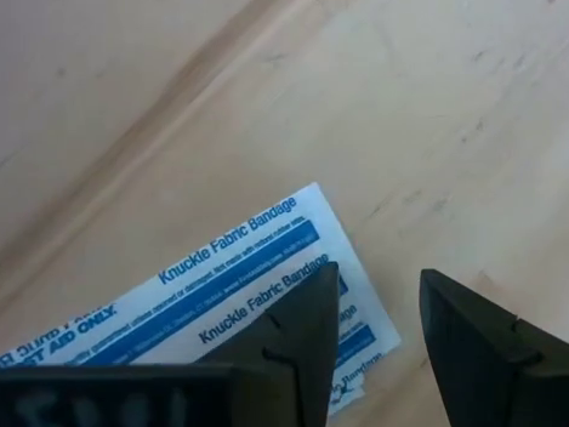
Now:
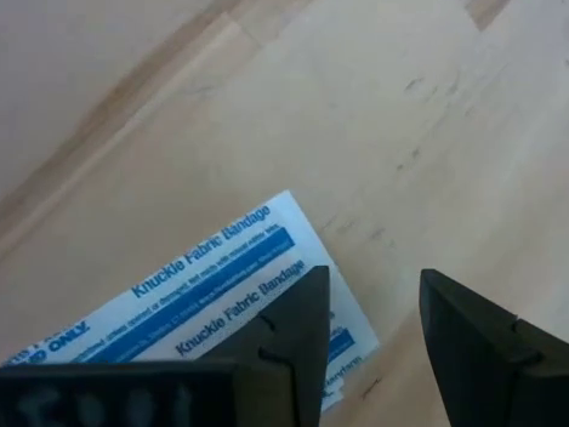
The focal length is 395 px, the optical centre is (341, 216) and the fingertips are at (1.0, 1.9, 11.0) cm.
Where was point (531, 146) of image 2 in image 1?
out of view
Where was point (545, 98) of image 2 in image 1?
out of view
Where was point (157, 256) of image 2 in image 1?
[189, 243]
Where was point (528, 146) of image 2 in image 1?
out of view
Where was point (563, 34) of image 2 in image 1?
out of view
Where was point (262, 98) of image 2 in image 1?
[328, 70]
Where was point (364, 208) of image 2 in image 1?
[413, 187]
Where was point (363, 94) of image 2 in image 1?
[427, 65]
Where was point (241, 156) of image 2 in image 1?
[296, 134]
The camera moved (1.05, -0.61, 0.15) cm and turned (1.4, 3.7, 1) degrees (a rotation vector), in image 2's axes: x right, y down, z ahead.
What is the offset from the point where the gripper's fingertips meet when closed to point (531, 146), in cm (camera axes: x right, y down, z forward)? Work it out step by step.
In image 1: out of view, so can't triangulate
Depth ≈ 14.3 cm
Right of the camera = (x − centre x) × depth ÷ focal length = (531 − 341) × 14.3 ÷ 395 = 6.9 cm
Down from the camera = (y − centre y) × depth ÷ focal length = (146 − 216) × 14.3 ÷ 395 = -2.5 cm
From the fingertips = (right, down, depth) − fingertips = (6.9, -2.5, 14.3) − (1.0, 1.9, 11.0) = (5.9, -4.4, 3.3) cm
Between the fingers? no
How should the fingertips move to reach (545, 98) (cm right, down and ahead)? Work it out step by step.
In image 1: out of view, so can't triangulate
Depth ≈ 14.4 cm
Right of the camera = (x − centre x) × depth ÷ focal length = (545 − 341) × 14.4 ÷ 395 = 7.4 cm
Down from the camera = (y − centre y) × depth ÷ focal length = (98 − 216) × 14.4 ÷ 395 = -4.3 cm
From the fingertips = (right, down, depth) − fingertips = (7.4, -4.3, 14.4) − (1.0, 1.9, 11.0) = (6.4, -6.2, 3.4) cm
Between the fingers? no
